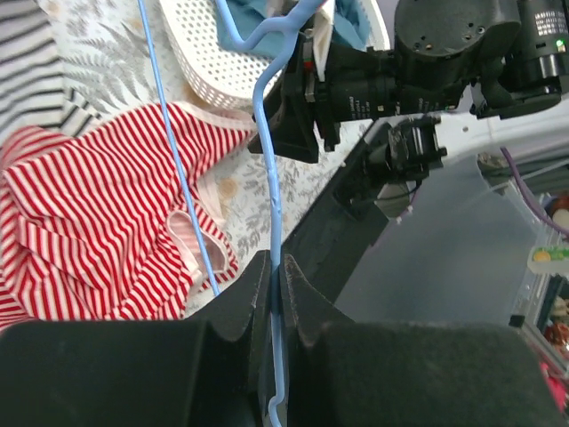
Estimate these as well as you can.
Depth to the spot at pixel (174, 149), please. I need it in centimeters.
About 43.2 cm.
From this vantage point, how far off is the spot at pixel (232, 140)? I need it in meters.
About 0.464 m.
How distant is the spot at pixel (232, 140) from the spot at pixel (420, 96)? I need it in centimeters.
About 25.4 cm.
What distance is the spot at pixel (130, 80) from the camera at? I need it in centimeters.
About 45.6 cm.
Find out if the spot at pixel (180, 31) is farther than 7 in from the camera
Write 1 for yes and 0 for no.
1
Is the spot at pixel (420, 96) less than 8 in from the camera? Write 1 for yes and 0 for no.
0
